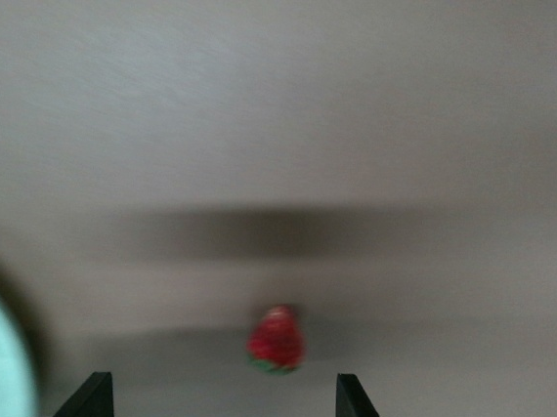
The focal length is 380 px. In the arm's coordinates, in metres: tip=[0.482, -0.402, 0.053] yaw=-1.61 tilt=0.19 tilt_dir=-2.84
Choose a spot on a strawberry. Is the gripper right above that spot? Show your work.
Strawberry: at (276, 347)
Spot straight below the gripper: (225, 317)
Gap right in the image ≈ 0.027 m
Gap up in the image ≈ -0.008 m
Image right, in the arm's axes = (cos(yaw), sin(yaw)) = (cos(-1.61), sin(-1.61)) = (-0.039, -0.999)
Image up, in the arm's axes = (-sin(yaw), cos(yaw)) = (0.999, -0.039)
Move = gap right × image right + gap up × image up = 0.027 × (-0.039, -0.999) + (-0.008) × (0.999, -0.039) = (-0.009, -0.027) m
New position = tip + move = (0.482, -0.402) + (-0.009, -0.027) = (0.473, -0.429) m
Distance to move = √((-0.009)² + (-0.027)²) = 0.028 m
Lined up (within 0.02 m)? 0.028 ≥ 0.02, so no
